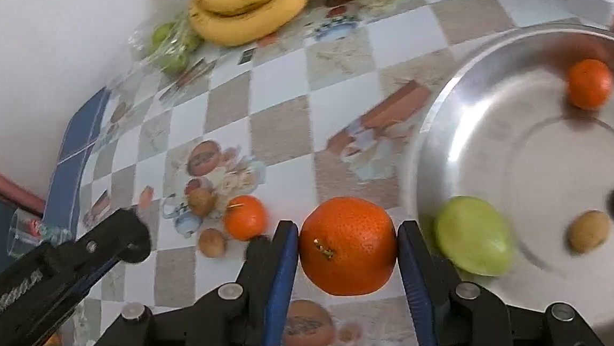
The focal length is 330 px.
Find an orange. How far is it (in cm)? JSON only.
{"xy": [347, 245], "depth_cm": 11.1}
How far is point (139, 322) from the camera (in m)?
0.061
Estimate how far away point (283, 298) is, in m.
0.088
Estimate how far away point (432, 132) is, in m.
0.207
